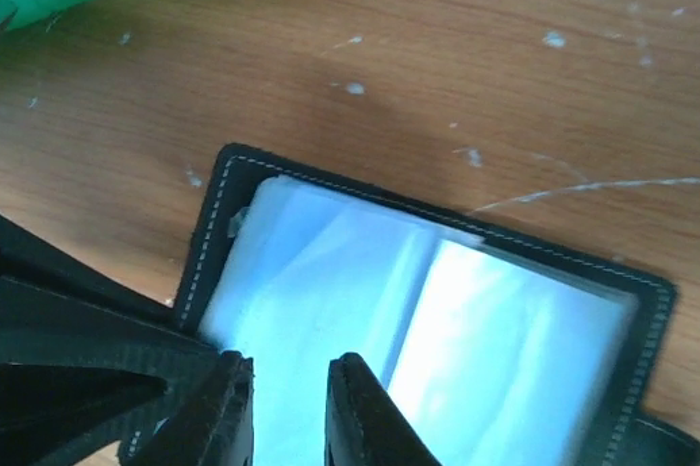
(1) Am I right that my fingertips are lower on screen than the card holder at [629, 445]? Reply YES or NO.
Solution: NO.
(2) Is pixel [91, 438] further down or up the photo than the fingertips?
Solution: Down.
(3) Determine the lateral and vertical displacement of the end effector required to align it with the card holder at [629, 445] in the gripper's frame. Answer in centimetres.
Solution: Right: 10.3 centimetres; down: 6.9 centimetres.
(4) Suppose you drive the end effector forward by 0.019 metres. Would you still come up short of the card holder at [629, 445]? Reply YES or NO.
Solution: YES.
